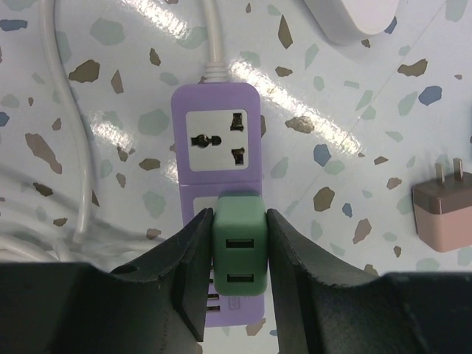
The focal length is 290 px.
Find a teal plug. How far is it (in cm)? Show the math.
Pixel: (240, 236)
Edge pixels: (239, 195), (239, 296)
Size in the image = 296 − 195 = 101 px
Physical size ≈ 5.0 cm
Distance = focal length × physical size / size in the image = 290 × 5.0 / 101 = 14.4 cm
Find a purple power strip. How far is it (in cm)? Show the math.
Pixel: (205, 186)
Edge pixels: (176, 155), (260, 147)
Size in the image = √((260 − 176)² + (155 − 147)²) = 84 px
Physical size ≈ 4.7 cm
Distance = focal length × physical size / size in the image = 290 × 4.7 / 84 = 16.2 cm
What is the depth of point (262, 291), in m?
0.14
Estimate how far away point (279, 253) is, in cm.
9.8
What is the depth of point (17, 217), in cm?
20.0
